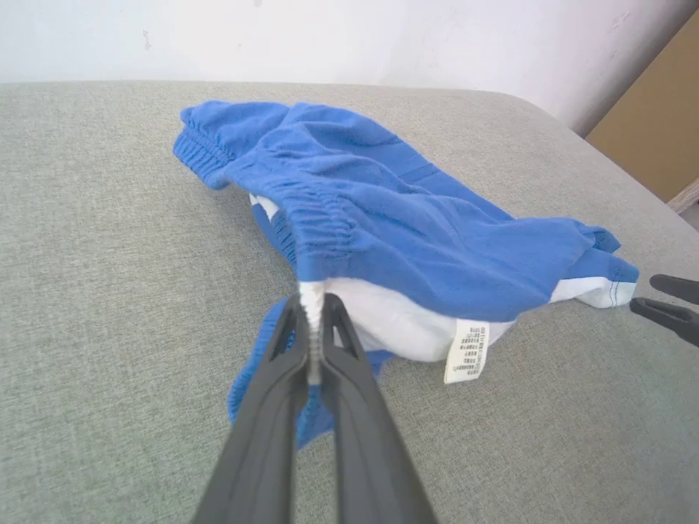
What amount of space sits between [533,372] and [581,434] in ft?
0.14

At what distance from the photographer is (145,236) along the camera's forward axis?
0.19 m

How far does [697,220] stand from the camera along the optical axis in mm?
1083

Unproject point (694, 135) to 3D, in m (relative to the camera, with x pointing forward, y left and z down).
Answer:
(0.761, -0.718, -0.265)

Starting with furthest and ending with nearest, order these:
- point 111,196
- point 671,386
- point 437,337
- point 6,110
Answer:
point 671,386 > point 6,110 > point 111,196 > point 437,337

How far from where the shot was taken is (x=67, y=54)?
14.21 inches

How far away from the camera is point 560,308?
261 millimetres

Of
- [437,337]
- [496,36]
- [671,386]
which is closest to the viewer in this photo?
[437,337]

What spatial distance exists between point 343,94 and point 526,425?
13.91 inches

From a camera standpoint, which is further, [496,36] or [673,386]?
[496,36]

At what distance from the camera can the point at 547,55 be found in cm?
71.2

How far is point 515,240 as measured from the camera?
0.23m

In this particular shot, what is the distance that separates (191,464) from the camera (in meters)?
0.13

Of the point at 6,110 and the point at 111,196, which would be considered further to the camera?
the point at 6,110

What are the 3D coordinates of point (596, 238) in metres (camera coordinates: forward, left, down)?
(0.284, -0.190, -0.018)

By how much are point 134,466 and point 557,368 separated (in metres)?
0.24

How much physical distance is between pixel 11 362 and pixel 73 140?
0.527ft

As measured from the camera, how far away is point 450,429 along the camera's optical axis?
18.1 cm

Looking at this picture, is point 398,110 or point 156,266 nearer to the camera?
point 156,266

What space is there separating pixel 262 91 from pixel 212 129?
6.87 inches

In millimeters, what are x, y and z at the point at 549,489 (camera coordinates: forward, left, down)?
(181, -103, 118)

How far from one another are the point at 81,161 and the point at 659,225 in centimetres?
55.8

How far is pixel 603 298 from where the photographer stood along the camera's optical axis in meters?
0.27
